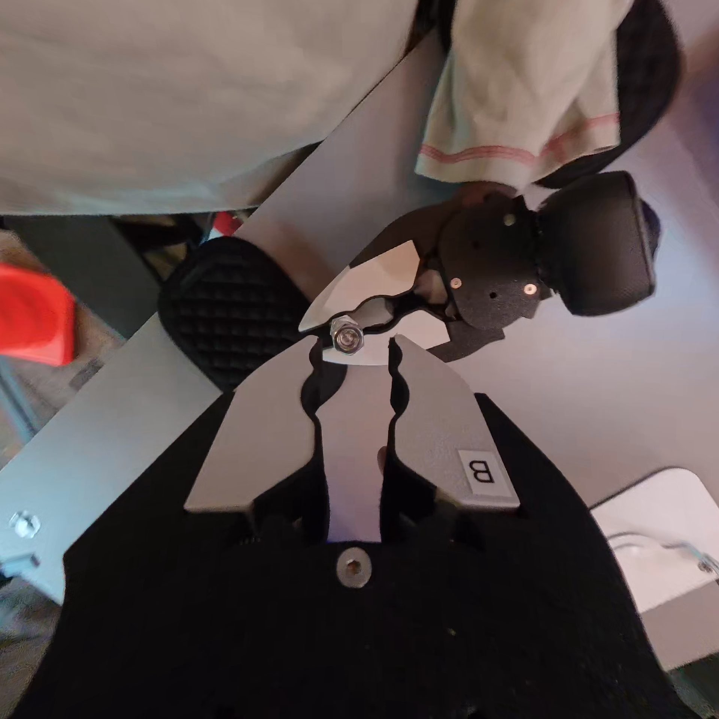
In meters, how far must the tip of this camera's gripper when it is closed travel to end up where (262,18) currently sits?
0.16

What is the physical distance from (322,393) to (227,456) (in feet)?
0.74

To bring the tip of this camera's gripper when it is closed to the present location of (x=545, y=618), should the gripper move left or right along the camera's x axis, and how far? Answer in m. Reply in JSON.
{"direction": "right", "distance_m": 0.029}

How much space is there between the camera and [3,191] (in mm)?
140

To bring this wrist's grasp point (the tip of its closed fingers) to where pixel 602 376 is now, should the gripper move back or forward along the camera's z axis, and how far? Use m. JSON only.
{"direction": "forward", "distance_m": 0.156}

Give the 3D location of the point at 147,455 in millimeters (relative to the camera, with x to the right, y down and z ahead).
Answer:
(-243, 110, 346)

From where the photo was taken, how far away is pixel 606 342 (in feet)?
0.96

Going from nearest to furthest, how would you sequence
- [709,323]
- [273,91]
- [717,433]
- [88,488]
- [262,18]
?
[262,18] < [273,91] < [709,323] < [717,433] < [88,488]

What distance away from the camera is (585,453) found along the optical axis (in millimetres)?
324

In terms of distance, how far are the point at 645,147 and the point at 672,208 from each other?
57 mm

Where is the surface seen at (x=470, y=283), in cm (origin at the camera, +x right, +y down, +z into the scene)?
(6.4, -4.4, 17.5)

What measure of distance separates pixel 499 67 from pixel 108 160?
0.750 ft

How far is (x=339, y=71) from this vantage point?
201 mm

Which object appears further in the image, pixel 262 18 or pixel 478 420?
pixel 262 18

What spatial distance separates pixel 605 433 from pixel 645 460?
5.7 cm

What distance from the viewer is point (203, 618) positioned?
0.04 metres

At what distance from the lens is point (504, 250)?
0.17m

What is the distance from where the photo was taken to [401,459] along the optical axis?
0.07 meters

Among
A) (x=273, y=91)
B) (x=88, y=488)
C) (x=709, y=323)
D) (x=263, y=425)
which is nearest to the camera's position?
(x=263, y=425)

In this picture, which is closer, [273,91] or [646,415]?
[273,91]

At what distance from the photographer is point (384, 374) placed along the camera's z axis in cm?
31.0

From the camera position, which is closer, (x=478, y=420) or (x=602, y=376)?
(x=478, y=420)

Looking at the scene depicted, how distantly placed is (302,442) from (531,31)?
25.3 centimetres

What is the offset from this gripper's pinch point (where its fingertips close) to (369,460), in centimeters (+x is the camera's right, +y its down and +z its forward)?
(1.3, 12.2, 19.3)

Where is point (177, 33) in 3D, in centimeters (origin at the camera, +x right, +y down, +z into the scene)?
(-7.6, -13.7, 12.6)

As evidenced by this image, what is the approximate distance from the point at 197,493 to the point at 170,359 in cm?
29.7

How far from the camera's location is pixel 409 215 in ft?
0.56
